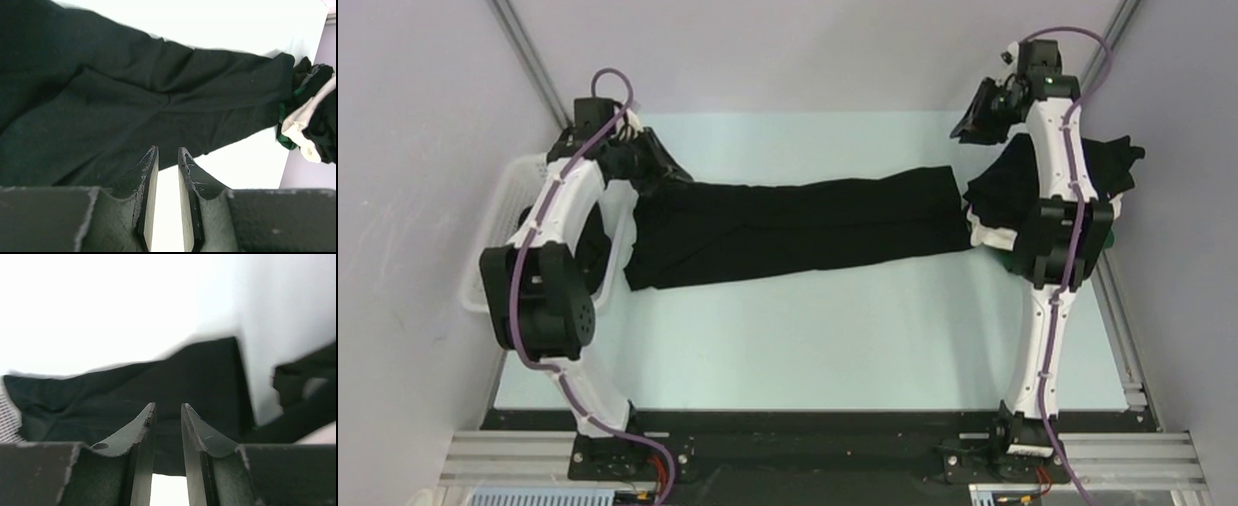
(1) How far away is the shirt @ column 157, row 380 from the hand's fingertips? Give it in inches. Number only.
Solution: 5.8
